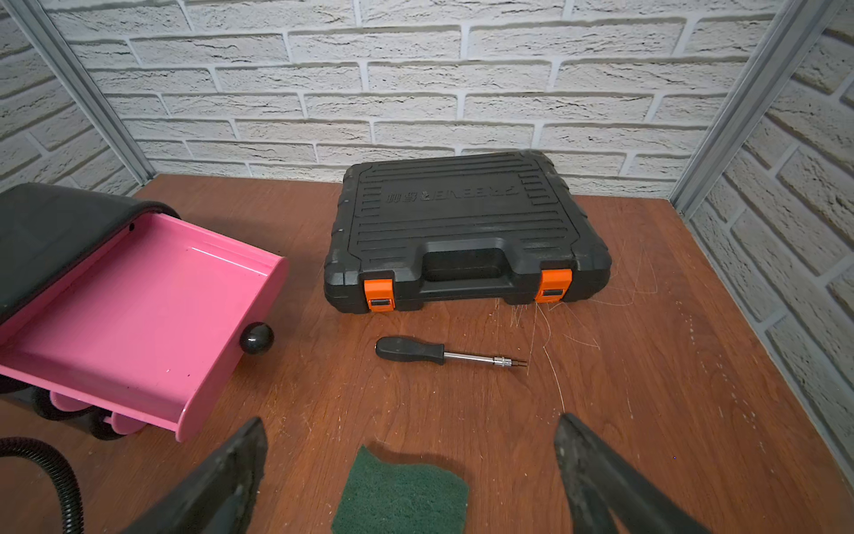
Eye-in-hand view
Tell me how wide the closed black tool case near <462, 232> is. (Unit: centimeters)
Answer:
35.5 cm
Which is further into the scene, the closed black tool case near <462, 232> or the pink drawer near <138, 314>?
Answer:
the closed black tool case
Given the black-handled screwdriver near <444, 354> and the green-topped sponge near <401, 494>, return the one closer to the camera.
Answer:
the green-topped sponge
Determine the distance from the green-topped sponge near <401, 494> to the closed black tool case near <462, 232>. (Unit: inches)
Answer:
11.2 in
